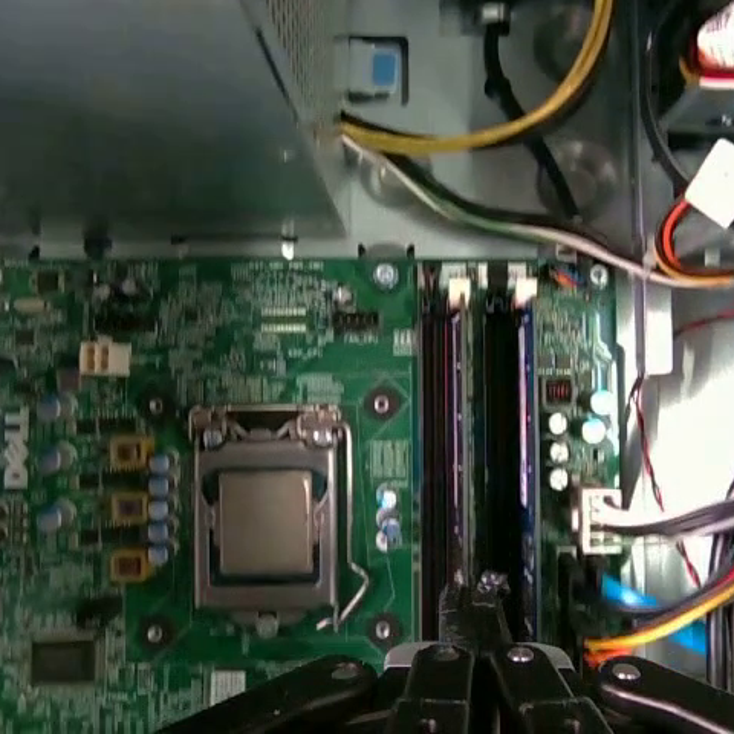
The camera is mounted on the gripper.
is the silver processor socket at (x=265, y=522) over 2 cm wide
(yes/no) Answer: Yes.
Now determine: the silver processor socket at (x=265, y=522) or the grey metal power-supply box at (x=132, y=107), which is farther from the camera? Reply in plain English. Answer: Given the silver processor socket at (x=265, y=522) and the grey metal power-supply box at (x=132, y=107), the farther one from the lens is the silver processor socket.
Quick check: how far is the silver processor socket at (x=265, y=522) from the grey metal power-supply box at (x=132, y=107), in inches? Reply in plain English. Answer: Taking depth into account, the silver processor socket at (x=265, y=522) and the grey metal power-supply box at (x=132, y=107) are 5.0 in apart.
